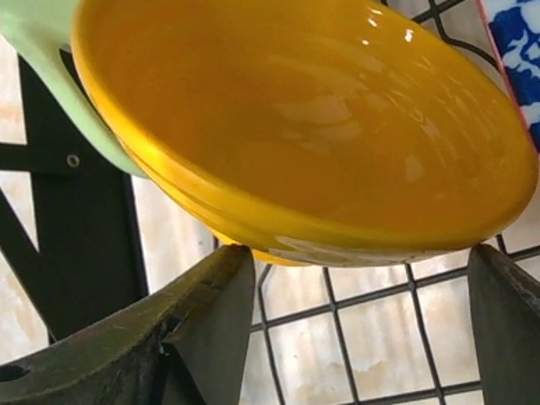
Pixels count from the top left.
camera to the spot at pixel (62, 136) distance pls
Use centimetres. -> 28.3 centimetres.
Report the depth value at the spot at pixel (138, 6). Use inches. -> 6.0 inches.
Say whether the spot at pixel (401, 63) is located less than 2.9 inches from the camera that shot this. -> No.
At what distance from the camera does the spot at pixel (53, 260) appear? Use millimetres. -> 267 millimetres.
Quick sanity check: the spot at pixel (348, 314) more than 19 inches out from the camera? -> No.
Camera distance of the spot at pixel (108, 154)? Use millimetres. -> 225 millimetres.
